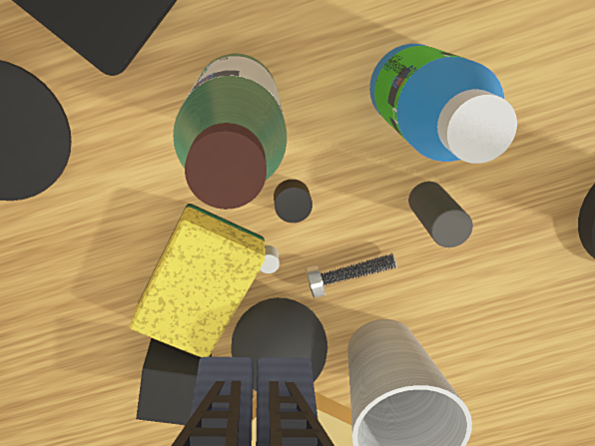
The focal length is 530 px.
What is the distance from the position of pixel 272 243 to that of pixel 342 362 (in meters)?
0.118

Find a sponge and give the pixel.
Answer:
[199, 281]

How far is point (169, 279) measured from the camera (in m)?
0.343

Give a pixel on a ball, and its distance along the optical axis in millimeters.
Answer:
(281,334), 339 millimeters

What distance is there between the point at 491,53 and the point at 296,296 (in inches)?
8.19

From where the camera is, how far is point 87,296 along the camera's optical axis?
1.246ft

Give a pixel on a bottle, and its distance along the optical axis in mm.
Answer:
(229, 141), 189 mm

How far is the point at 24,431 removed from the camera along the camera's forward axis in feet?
1.396

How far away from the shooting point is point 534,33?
331mm

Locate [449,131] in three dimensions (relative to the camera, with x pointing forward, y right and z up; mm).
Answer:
(232, 65, 39)

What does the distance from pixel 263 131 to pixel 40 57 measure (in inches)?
7.17

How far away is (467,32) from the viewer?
1.073 ft

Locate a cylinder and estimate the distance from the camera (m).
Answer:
(440, 215), 0.319 m

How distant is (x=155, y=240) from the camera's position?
14.42 inches

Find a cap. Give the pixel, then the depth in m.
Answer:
[293,201], 0.344 m

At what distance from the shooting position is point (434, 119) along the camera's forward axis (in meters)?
0.247

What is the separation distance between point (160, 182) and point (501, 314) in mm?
272

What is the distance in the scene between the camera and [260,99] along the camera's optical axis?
0.734 feet

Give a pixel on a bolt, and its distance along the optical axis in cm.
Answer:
(346, 272), 37.2 cm

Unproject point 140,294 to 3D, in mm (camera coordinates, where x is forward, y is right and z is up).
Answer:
(383, -115, -52)
